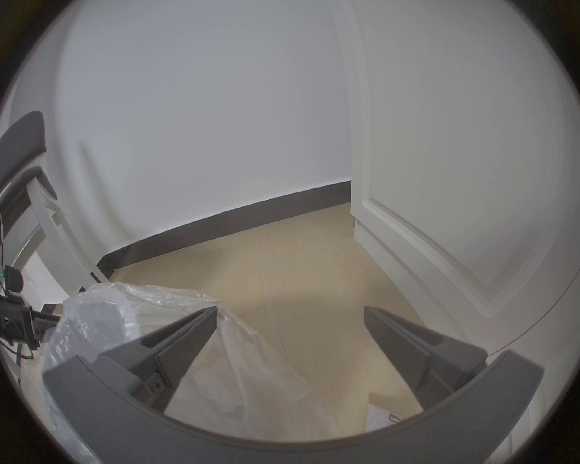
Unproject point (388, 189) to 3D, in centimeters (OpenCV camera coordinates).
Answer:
(16.7, -7.3, 23.5)

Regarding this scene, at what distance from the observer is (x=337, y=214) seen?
1.821 ft

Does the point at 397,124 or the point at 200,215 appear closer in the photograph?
the point at 397,124

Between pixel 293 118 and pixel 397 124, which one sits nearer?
pixel 397 124

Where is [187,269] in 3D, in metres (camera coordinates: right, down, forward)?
(-0.338, 0.120, 0.449)

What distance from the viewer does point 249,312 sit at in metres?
0.310

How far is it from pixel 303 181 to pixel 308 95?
28.1cm

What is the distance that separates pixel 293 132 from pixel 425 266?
477 mm

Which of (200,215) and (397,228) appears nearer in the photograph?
(397,228)

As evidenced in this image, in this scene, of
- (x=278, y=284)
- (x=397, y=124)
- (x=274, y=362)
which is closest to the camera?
(x=397, y=124)

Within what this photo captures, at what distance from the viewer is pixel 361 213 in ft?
1.106

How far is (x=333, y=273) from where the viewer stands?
0.358 metres

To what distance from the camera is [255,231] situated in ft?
1.824

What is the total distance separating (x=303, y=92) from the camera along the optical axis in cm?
36.8

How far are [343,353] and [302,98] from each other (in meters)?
0.629

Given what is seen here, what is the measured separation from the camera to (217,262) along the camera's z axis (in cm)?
45.5

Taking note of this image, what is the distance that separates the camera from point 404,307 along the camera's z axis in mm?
252

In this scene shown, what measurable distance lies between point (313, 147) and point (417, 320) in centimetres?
53.8

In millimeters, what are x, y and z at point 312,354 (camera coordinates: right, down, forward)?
(38, 207, 225)

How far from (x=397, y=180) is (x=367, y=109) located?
131 mm

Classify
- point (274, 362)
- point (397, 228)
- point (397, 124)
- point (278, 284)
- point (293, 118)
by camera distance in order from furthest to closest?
point (293, 118)
point (278, 284)
point (397, 228)
point (274, 362)
point (397, 124)

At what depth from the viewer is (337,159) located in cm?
51.1

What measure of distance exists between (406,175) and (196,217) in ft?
1.962
